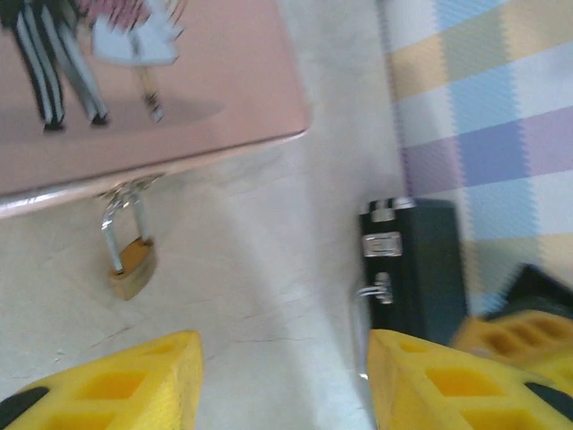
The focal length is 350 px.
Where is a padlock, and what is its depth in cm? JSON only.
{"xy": [132, 270], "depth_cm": 18.5}
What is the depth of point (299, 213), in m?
0.34
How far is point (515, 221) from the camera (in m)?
0.54
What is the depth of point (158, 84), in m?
0.14
